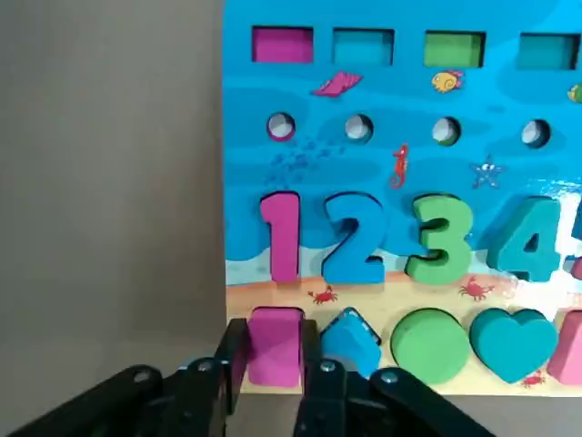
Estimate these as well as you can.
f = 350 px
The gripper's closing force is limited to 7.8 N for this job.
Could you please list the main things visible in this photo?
A sea-themed puzzle board with colourful number and shape pieces, a black gripper and a plain grey surface are in view.
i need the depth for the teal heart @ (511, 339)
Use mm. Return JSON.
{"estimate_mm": 156}
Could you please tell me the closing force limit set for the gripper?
The gripper's closing force is limited to 7.8 N.
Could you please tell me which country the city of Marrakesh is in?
Morocco
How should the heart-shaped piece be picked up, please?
Grip it gently by its opposite sides and lift it straight up so it doesn't catch on the board.
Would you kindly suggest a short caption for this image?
Robot gripper at a colourful puzzle board
